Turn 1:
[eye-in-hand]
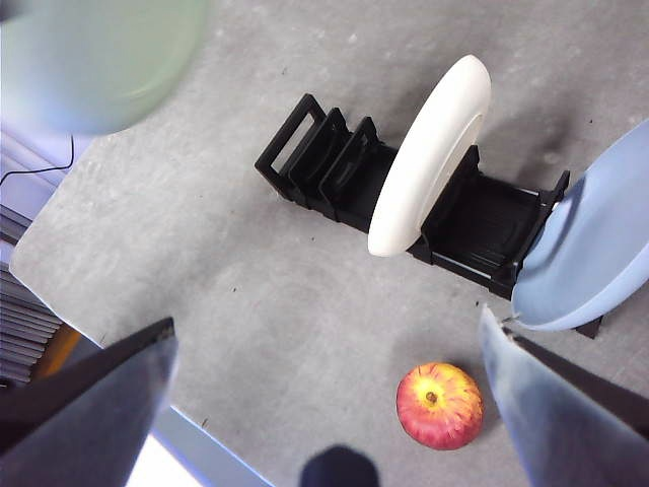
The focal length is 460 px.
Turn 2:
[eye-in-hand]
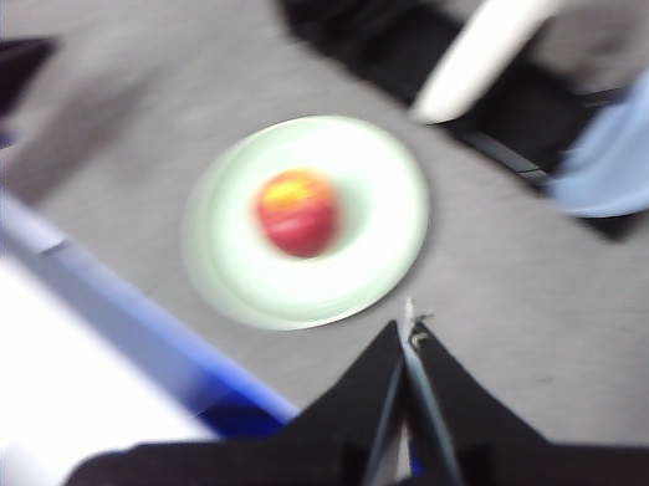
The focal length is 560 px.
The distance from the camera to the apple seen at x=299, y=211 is 17.4 inches.
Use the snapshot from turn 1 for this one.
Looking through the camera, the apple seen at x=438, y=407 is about 14.9 inches away.
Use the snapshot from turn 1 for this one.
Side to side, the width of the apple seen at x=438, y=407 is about 2.8 inches.
